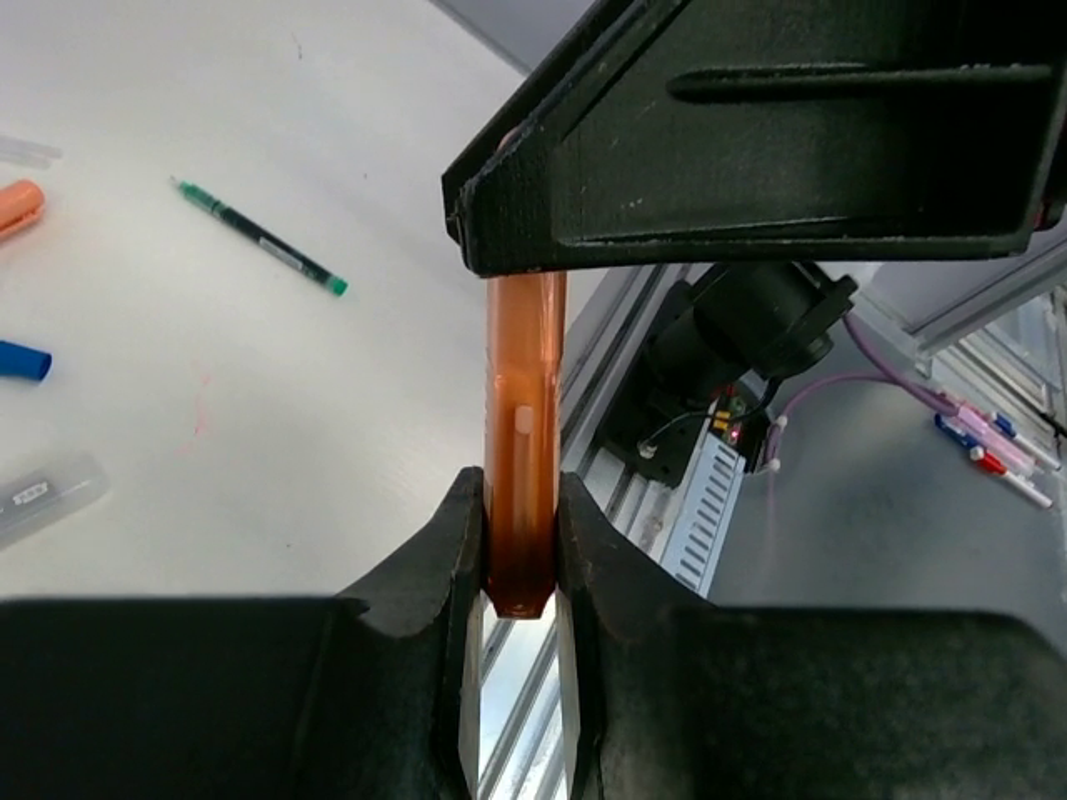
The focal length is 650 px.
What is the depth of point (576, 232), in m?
0.090
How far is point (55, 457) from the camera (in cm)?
30.0
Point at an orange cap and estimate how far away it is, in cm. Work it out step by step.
Position in the image: (24, 199)
Edge pixels: (22, 180), (22, 227)
Apparent size = 227 - 180 = 47 px
True size ~ 2.4 cm
Depth = focal length * true size / apparent size = 650 * 2.4 / 47 = 33.2 cm
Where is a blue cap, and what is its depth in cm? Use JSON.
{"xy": [20, 362], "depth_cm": 30.3}
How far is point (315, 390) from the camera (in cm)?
37.5
